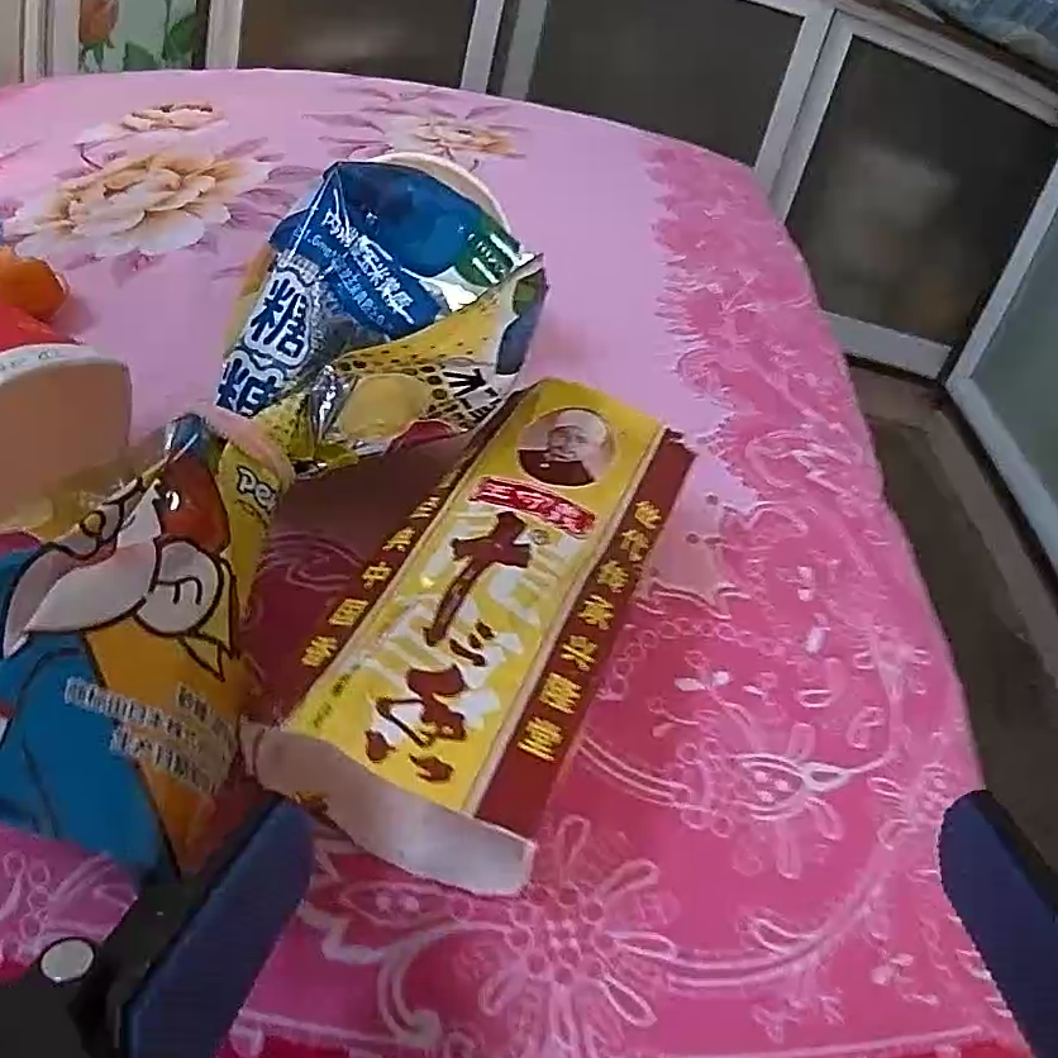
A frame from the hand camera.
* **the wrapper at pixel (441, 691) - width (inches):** 2
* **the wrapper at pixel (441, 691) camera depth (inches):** 5
